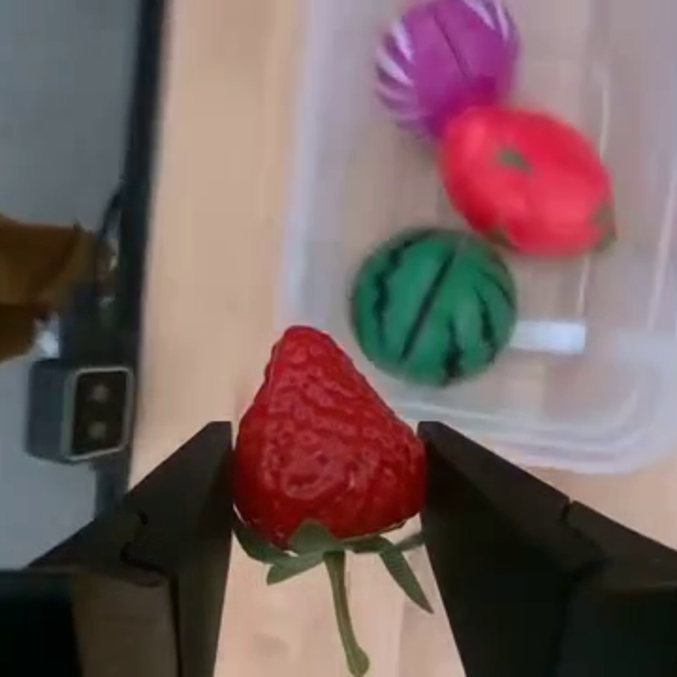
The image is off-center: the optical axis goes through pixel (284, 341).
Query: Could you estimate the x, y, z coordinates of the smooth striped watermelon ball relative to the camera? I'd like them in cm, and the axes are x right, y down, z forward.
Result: (5.1, -1.2, 20.3)
